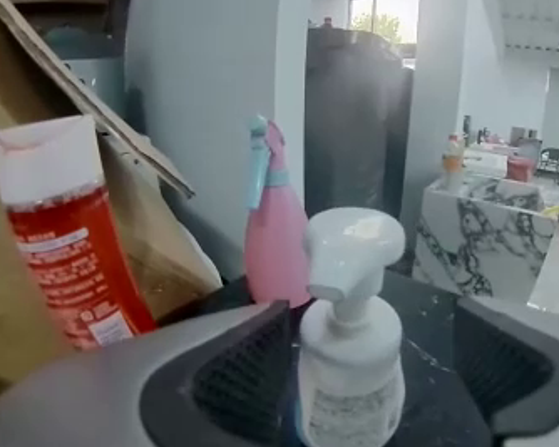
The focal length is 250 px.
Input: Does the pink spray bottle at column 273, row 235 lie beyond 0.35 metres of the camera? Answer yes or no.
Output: no
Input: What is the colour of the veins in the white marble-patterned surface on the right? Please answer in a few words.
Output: Dark grey to black.
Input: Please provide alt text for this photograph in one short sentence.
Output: A gripper is positioned around a pump bottle on a dark surface, with other containers and cardboard nearby.
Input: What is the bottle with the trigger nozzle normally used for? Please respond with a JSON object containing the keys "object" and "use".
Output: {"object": "spray bottle", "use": "spraying liquid as a mist or stream"}
